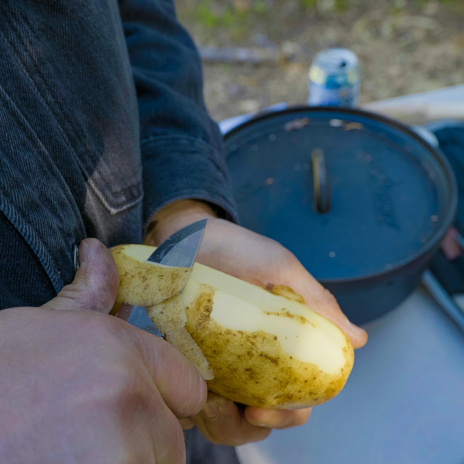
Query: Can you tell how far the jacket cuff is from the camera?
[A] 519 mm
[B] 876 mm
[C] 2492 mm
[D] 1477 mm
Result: A
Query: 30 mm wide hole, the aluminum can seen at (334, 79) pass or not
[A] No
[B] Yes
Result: A
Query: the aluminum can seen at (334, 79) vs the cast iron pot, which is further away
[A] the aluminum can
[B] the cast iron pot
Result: A
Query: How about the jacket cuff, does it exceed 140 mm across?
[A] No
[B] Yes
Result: A
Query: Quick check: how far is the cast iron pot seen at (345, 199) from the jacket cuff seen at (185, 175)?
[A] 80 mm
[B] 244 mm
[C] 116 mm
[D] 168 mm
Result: D
